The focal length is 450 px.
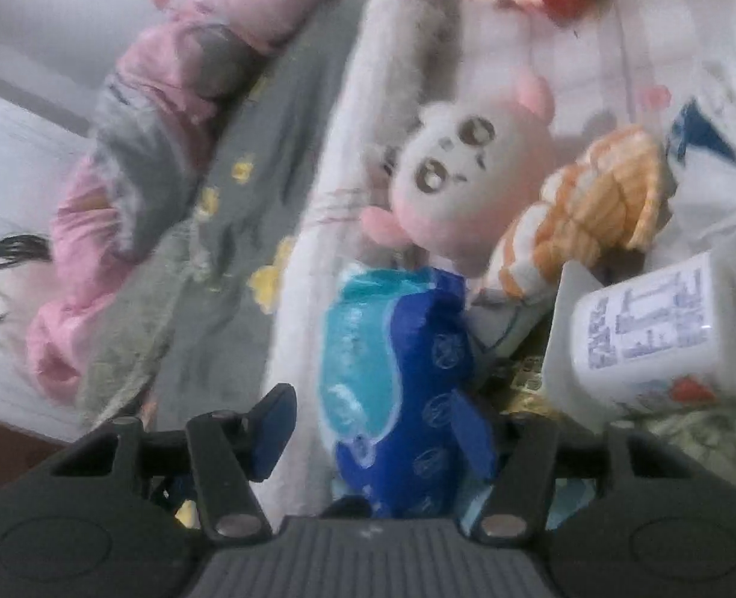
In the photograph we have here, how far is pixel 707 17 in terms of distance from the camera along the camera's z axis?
0.593ft

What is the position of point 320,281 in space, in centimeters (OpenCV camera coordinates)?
(-3.0, -1.1, 28.6)

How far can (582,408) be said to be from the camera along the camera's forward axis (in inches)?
5.51

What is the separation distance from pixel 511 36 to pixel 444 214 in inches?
8.80

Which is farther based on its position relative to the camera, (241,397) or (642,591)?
(241,397)

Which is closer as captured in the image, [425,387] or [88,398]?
[425,387]

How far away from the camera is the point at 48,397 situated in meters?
0.970

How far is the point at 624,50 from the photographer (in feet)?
0.757

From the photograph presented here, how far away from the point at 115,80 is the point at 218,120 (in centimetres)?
27.3

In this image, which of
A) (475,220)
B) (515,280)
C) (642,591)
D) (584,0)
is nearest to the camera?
(642,591)

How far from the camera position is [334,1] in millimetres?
624

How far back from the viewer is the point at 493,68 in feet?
1.050

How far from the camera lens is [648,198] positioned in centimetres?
15.7

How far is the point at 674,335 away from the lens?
0.361 ft

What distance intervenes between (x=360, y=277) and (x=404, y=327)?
4.5 centimetres

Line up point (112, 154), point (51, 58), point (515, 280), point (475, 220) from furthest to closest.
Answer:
1. point (51, 58)
2. point (112, 154)
3. point (475, 220)
4. point (515, 280)

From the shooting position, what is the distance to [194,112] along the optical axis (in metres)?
0.830

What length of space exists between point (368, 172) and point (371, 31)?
194 mm

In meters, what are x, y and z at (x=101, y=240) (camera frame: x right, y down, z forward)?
(-0.555, -0.119, 0.809)

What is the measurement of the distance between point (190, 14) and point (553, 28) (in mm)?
822

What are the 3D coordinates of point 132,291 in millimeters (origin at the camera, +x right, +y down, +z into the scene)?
(-373, -11, 642)

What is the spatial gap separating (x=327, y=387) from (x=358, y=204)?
135 millimetres

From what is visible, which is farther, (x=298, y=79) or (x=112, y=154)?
(x=112, y=154)
